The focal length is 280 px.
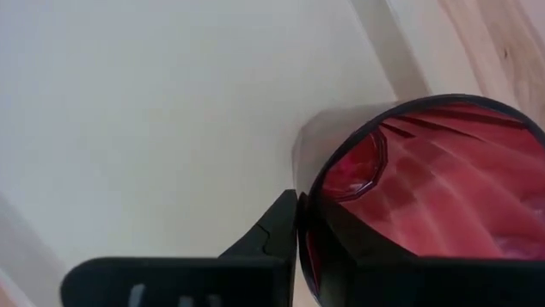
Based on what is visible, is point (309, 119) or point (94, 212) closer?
point (309, 119)

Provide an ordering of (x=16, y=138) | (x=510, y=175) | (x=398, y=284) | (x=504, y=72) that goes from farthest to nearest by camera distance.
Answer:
(x=16, y=138), (x=504, y=72), (x=510, y=175), (x=398, y=284)

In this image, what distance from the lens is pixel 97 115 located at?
0.207 metres

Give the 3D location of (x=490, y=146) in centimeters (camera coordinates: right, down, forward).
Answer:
(9.4, -0.3, 12.0)

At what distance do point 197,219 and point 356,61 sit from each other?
16.7 cm

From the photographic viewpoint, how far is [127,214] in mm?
225

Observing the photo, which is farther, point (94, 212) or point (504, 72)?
point (94, 212)

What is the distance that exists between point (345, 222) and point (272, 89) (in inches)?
5.35

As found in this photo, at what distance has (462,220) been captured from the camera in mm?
127

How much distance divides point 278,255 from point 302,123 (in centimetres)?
14.8

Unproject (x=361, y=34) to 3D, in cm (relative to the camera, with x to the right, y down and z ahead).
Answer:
(5.8, -7.8, 18.4)

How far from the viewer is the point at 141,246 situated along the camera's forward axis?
0.761 feet

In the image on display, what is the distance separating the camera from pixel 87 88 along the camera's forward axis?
202 millimetres

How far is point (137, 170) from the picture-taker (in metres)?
0.216

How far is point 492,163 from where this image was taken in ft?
0.396

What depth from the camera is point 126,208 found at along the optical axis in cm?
22.4

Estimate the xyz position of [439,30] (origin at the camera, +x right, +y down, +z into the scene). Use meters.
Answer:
(0.109, -0.080, 0.181)

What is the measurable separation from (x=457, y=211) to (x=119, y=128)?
0.723 feet

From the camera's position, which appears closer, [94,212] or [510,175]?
[510,175]

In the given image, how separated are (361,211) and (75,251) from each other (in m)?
0.238

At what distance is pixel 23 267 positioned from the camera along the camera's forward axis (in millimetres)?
229

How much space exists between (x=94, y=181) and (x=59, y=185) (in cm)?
3.0

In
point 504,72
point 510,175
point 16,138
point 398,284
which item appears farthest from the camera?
point 16,138
